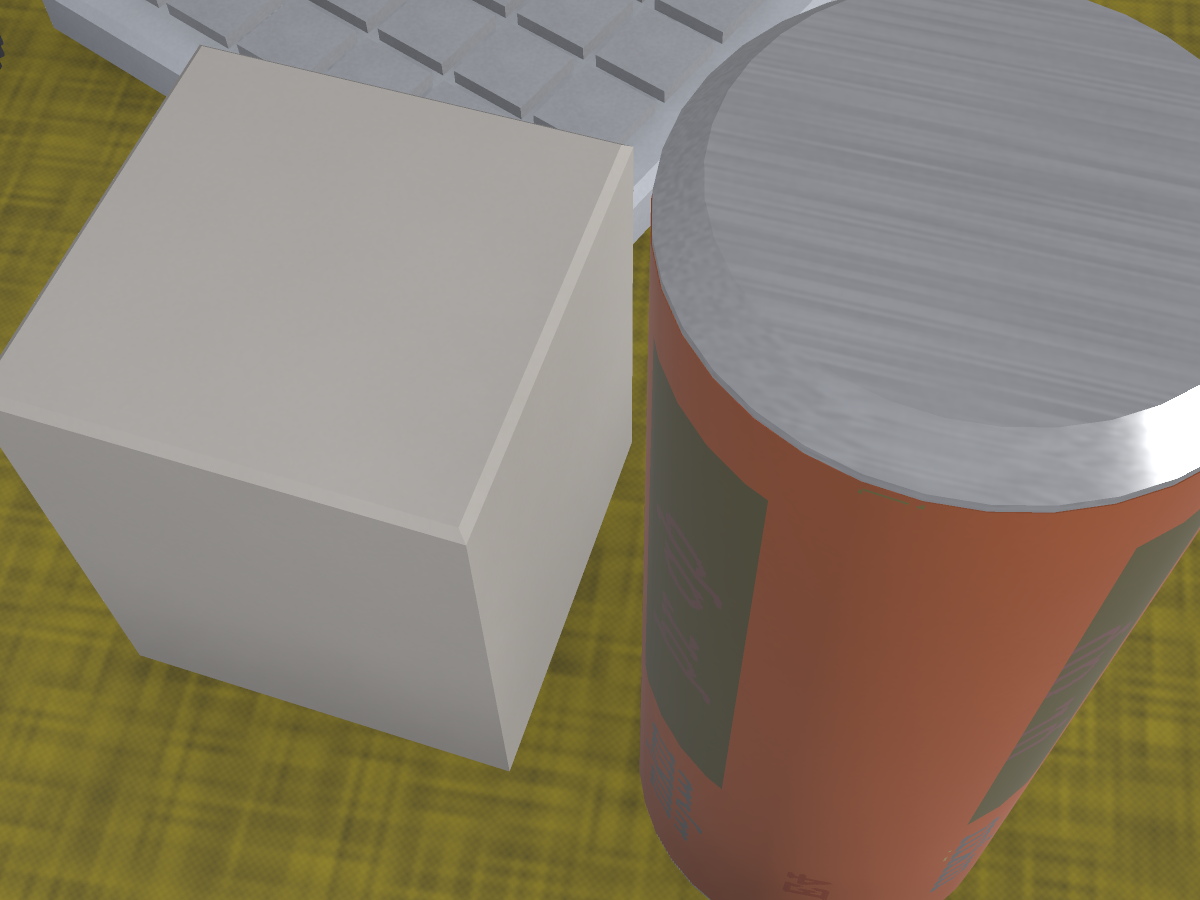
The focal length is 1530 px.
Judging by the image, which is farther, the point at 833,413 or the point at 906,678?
the point at 906,678

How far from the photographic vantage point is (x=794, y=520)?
4.73 inches

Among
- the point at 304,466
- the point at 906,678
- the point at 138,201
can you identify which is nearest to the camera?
the point at 906,678

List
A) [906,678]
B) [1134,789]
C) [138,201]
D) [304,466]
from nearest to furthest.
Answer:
[906,678]
[304,466]
[138,201]
[1134,789]

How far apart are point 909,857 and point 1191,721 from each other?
7.7cm

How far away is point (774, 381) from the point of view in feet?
0.367

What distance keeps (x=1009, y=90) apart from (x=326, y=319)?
0.091m

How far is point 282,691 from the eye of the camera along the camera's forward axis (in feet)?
0.772

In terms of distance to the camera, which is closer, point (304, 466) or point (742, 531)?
point (742, 531)

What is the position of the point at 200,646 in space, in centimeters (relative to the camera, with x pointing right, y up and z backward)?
(-6.0, -2.9, -23.0)

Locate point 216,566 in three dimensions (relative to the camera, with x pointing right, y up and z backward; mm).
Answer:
(-50, -15, -200)

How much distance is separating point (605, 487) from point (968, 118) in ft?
0.439

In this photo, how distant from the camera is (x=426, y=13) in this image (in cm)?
29.5

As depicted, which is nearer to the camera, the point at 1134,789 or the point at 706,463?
the point at 706,463

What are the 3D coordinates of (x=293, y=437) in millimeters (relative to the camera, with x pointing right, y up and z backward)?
(-35, 1, -176)

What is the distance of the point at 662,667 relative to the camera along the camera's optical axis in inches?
6.82

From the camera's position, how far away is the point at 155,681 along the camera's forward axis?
24.2cm

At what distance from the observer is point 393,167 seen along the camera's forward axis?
0.646 ft

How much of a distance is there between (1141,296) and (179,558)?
0.435 ft

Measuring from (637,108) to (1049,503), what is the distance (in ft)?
0.615

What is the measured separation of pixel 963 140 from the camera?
0.396 ft

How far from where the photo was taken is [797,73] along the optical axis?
4.91 inches

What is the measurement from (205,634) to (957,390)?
14.6 cm
